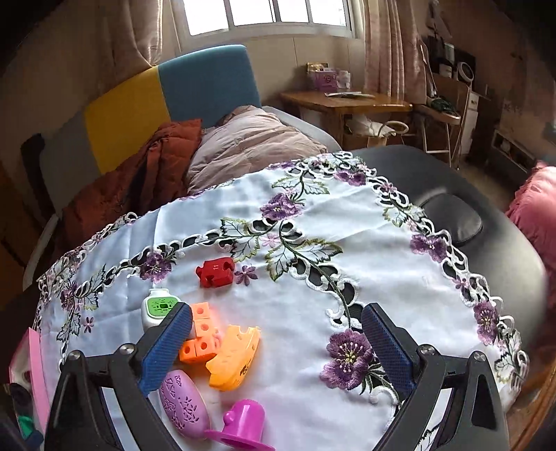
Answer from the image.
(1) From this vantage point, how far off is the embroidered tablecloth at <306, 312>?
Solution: Along the camera's viewing axis, the embroidered tablecloth at <306, 312> is 21.0 centimeters out.
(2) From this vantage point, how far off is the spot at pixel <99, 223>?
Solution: Along the camera's viewing axis, the spot at pixel <99, 223> is 46.5 centimeters out.
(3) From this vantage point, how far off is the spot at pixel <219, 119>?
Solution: Along the camera's viewing axis, the spot at pixel <219, 119> is 72.9 centimeters out.
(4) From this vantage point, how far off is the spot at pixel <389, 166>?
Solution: Along the camera's viewing axis, the spot at pixel <389, 166> is 37.9 centimeters out.
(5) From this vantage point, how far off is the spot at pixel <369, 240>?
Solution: Along the camera's viewing axis, the spot at pixel <369, 240> is 25.9 centimeters out.
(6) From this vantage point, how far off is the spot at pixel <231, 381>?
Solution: Along the camera's viewing axis, the spot at pixel <231, 381> is 15.2 centimeters out.
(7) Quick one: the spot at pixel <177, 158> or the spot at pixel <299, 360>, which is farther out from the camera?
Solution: Comparing the spot at pixel <299, 360> with the spot at pixel <177, 158>, the object at greater depth is the spot at pixel <177, 158>.
